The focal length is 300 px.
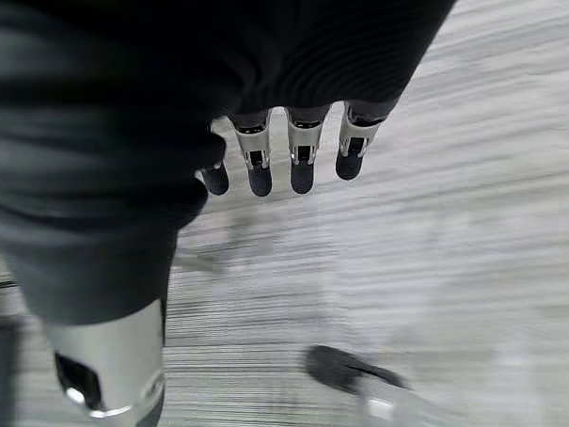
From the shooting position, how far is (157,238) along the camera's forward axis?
62 mm

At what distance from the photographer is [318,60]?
76mm

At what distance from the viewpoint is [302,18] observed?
62 mm

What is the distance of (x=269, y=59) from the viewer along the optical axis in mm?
69

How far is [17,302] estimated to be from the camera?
78.7 centimetres

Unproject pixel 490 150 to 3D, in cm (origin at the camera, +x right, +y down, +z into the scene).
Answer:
(40.4, -12.4, 60.2)

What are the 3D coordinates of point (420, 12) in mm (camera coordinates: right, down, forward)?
(29, -43, 66)

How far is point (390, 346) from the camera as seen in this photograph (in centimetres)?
56.1

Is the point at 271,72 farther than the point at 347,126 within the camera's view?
No

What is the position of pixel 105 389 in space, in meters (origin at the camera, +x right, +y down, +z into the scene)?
(-0.042, 0.042, 0.066)

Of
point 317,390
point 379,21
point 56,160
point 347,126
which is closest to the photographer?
point 56,160

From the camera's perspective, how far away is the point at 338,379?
563 millimetres

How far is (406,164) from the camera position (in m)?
0.632

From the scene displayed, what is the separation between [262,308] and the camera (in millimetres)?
634

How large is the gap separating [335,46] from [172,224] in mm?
56

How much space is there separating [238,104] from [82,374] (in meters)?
0.073

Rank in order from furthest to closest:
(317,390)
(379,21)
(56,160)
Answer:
(317,390) > (379,21) > (56,160)

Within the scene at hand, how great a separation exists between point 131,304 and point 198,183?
3.1 centimetres

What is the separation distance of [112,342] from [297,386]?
61.4 centimetres

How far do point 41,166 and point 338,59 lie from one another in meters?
0.068

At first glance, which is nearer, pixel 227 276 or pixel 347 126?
pixel 347 126

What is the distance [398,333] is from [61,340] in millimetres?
604

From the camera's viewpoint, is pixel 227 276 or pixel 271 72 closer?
pixel 271 72
